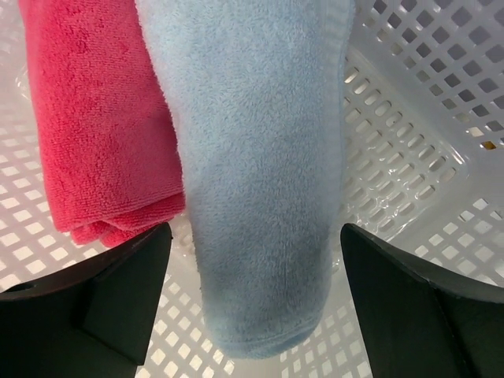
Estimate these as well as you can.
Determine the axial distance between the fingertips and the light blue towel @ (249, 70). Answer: 0.9 in or so.
